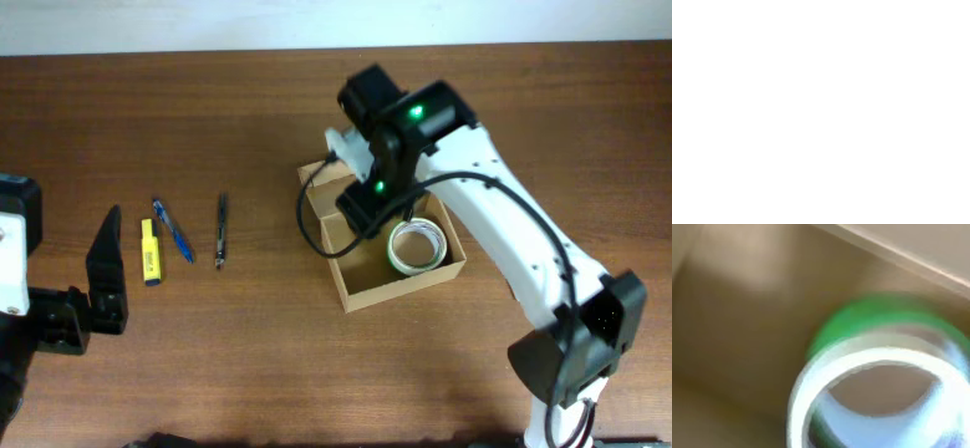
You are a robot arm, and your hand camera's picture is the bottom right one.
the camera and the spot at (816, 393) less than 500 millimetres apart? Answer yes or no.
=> Yes
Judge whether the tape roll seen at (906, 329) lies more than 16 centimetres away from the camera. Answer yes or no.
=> Yes
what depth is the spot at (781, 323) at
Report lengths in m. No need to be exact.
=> 0.29 metres
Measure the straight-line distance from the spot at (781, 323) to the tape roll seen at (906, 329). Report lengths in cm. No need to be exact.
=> 8 centimetres
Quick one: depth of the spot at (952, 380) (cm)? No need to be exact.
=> 22 centimetres
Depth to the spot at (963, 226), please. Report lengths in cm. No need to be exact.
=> 19 centimetres
